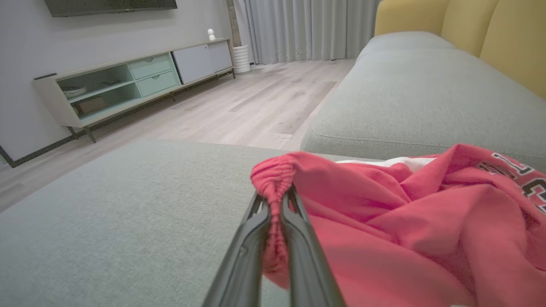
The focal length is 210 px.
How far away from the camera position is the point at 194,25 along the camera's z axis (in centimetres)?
253.7

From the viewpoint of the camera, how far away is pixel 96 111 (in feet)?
5.422

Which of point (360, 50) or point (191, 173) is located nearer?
point (191, 173)

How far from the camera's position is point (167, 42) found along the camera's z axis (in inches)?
90.20

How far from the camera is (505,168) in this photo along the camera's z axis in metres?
0.157

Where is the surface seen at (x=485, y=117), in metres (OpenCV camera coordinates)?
(0.413, -0.103, 0.391)

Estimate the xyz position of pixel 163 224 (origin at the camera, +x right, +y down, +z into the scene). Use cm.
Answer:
(-12.5, 6.1, 23.6)

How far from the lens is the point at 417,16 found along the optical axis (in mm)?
1885

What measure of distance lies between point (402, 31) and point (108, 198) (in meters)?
2.688

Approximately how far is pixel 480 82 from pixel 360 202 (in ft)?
2.267

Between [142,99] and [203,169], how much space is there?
1.941 metres

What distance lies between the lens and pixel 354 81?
27.97 inches

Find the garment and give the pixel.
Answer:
(383, 213)

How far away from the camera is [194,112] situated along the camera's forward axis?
1866 millimetres

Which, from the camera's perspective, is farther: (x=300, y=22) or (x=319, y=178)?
(x=300, y=22)

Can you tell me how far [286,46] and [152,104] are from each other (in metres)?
2.270

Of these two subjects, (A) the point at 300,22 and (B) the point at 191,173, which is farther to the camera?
(A) the point at 300,22

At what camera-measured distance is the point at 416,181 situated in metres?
0.171
